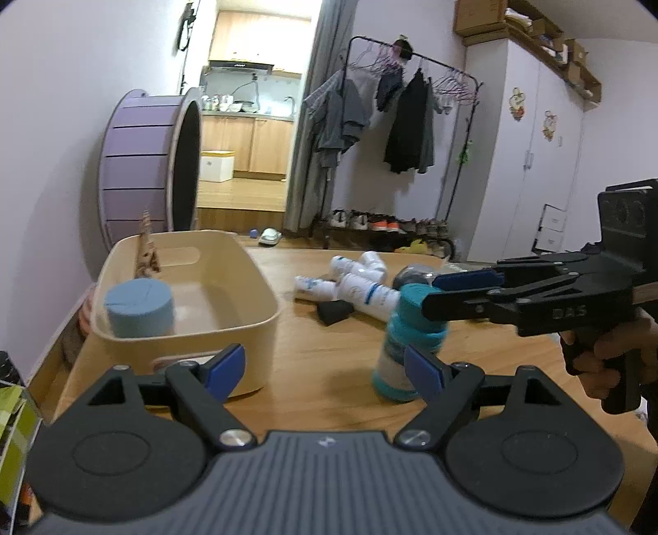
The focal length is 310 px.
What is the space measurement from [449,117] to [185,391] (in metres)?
2.552

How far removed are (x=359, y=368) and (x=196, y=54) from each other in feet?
10.422

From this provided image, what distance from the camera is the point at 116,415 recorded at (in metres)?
0.057

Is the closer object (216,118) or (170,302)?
(170,302)

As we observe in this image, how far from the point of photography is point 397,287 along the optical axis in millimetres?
369

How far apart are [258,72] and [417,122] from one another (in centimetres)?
266.4

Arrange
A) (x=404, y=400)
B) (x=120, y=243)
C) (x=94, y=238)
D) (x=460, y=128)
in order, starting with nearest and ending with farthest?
1. (x=404, y=400)
2. (x=120, y=243)
3. (x=94, y=238)
4. (x=460, y=128)

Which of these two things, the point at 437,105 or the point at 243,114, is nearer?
the point at 437,105

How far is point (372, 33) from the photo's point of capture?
169.7 cm

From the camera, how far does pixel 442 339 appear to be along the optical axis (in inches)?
8.35

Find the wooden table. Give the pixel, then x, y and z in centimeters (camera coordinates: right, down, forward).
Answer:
[329, 345], at (0.3, 6.9, 29.7)

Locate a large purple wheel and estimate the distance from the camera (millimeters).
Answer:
(144, 173), 847 millimeters

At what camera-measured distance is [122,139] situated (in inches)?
31.53

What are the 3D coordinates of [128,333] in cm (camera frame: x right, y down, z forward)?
(-12.1, 3.6, 15.8)

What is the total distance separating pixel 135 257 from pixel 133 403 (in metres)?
0.284

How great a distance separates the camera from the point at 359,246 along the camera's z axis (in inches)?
87.79

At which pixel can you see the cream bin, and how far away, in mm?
[263, 296], 254 mm

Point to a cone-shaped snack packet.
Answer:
(145, 247)

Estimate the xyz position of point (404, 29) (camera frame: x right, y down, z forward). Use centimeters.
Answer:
(59.6, -186.3, 170.7)

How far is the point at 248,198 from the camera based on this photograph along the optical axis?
242.8 centimetres

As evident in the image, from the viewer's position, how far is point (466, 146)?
6.550 feet

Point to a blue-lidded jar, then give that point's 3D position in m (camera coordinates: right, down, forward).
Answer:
(140,307), at (-0.114, 0.019, 0.163)
